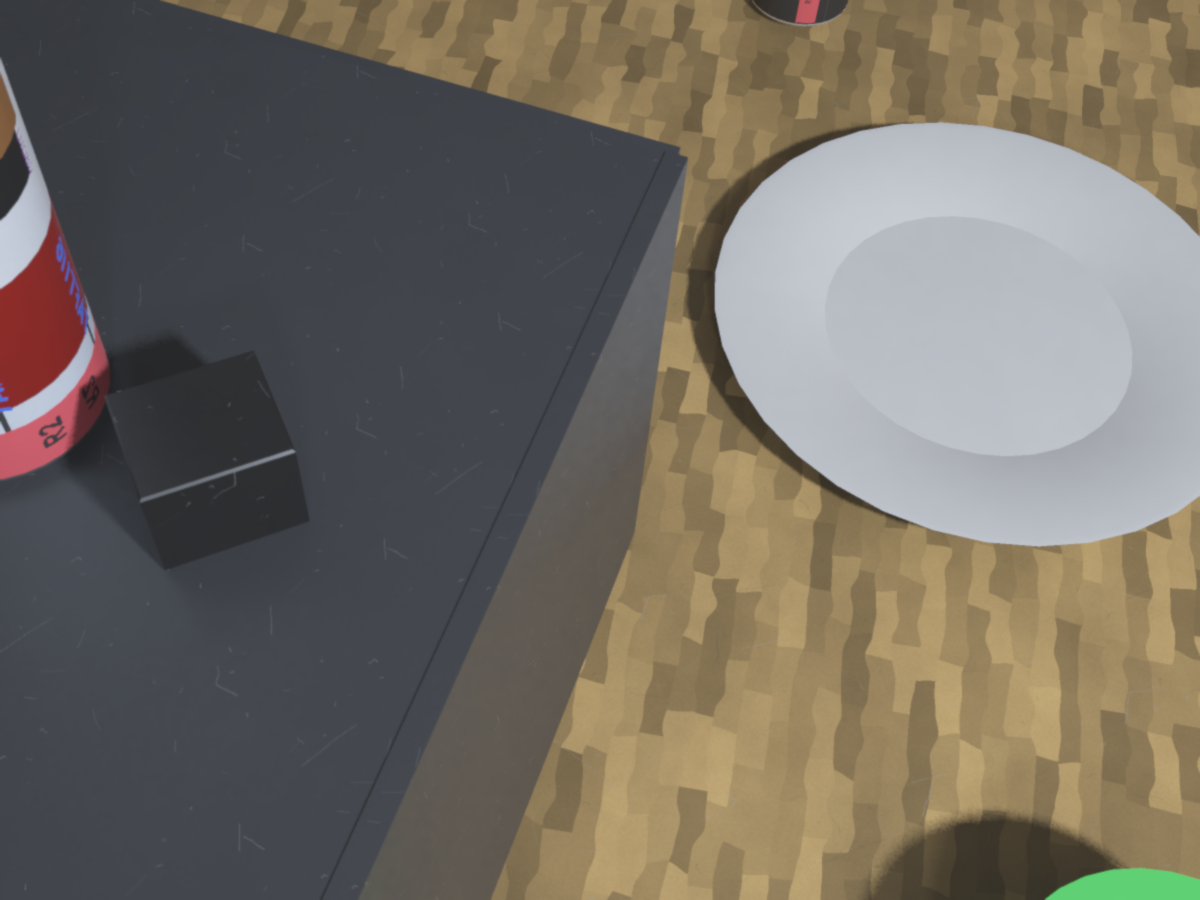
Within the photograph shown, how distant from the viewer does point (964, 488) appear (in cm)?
59.0

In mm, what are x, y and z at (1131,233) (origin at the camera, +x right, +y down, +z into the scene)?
(245, -100, 676)

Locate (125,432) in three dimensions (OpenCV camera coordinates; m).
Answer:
(-0.103, -0.004, 0.317)

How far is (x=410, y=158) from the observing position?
410 millimetres

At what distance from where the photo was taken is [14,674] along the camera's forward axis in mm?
316

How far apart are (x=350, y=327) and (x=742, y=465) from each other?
0.263 meters

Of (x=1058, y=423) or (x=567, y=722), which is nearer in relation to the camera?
(x=567, y=722)

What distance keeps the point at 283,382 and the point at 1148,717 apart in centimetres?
35.9

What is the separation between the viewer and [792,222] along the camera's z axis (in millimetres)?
668

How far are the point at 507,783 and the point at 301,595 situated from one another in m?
0.143

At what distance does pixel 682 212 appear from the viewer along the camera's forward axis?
684mm

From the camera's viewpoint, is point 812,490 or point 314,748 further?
point 812,490

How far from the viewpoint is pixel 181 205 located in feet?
1.297

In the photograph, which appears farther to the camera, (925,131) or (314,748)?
(925,131)

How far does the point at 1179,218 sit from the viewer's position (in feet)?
2.224

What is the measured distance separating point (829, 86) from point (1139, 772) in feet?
1.221

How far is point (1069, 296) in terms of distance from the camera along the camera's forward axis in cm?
66.2
